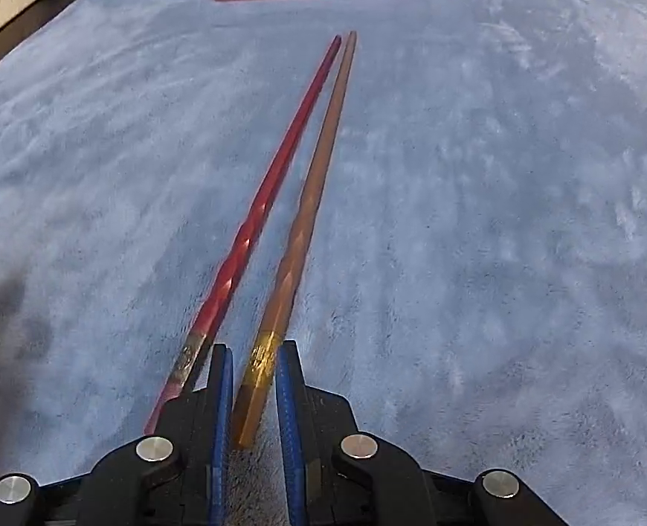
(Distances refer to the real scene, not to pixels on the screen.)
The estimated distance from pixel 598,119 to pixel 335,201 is 15.2 centimetres.
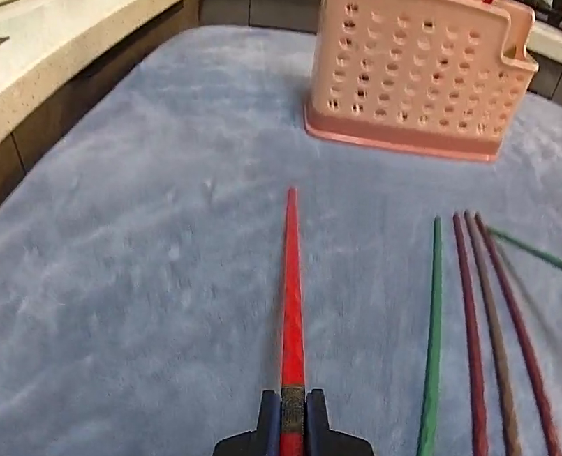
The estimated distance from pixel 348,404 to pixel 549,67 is 77.2 centimetres.
